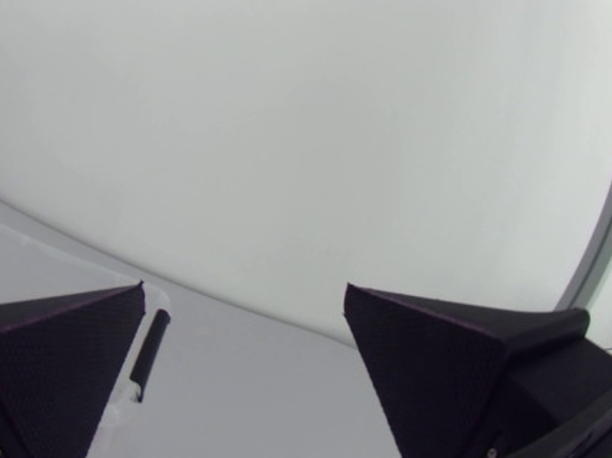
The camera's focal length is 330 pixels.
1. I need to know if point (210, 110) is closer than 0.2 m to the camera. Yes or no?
no
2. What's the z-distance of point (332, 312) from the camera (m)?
0.701 m
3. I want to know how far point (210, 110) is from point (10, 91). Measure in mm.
533 mm
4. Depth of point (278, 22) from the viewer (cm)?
49.1 cm
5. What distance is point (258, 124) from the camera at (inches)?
21.9 in
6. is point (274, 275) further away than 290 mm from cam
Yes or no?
yes
